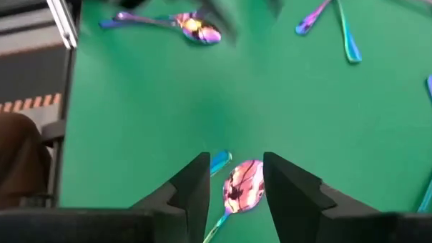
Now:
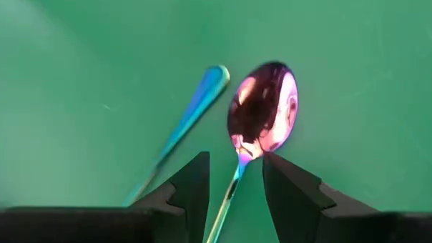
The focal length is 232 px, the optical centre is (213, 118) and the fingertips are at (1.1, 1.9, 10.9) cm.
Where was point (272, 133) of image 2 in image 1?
[246, 199]
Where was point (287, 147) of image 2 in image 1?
[254, 212]
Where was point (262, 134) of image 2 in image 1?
[241, 198]
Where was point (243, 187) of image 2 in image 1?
[222, 231]
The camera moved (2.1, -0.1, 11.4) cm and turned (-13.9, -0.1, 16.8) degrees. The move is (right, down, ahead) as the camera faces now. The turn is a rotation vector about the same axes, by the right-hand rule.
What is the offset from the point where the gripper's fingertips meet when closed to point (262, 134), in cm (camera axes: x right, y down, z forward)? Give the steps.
Same point in image 1: (241, 198)
Lens distortion: small
Without the rotation = (241, 198) rotated by (13.9, 0.1, -16.8) degrees = (253, 129)
Parallax in x = 253 − 262 = -9 px, too small to triangulate
Estimated depth ≈ 13.2 cm
Right of the camera = (x − centre x) × depth / focal length = (262 − 213) × 13.2 / 232 = 2.8 cm
Down from the camera = (y − centre y) × depth / focal length = (134 − 118) × 13.2 / 232 = 0.9 cm
Offset = (right, down, depth) − fingertips = (2.8, 0.9, 13.2) − (1.1, 1.9, 10.9) = (1.7, -1.0, 2.3) cm
If I closed now, would that point be between the fingertips? no
